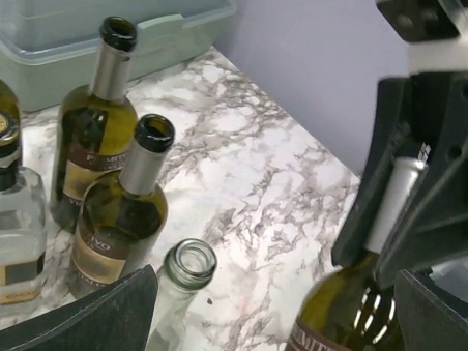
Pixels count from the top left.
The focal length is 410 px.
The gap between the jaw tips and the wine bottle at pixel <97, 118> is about 31 centimeters.
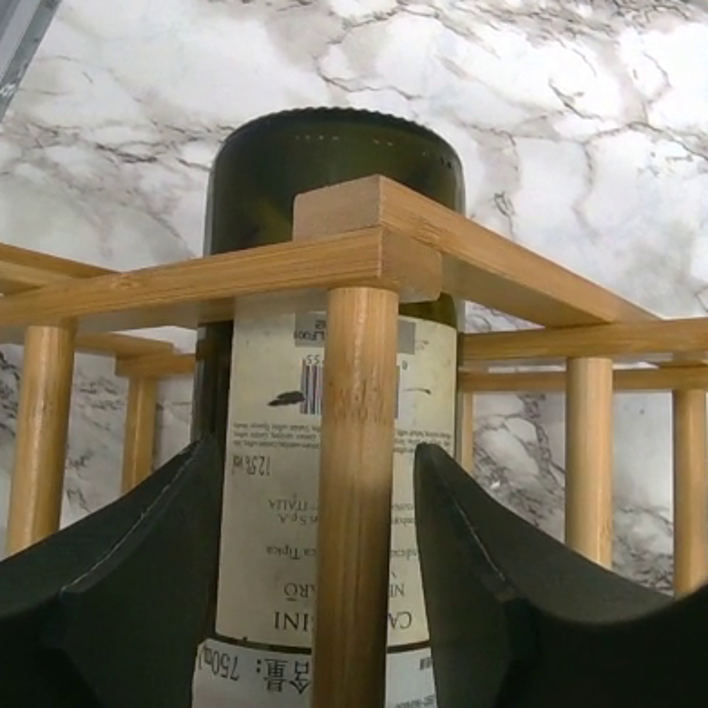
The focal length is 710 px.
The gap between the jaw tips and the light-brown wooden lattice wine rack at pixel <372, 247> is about 5 centimeters.
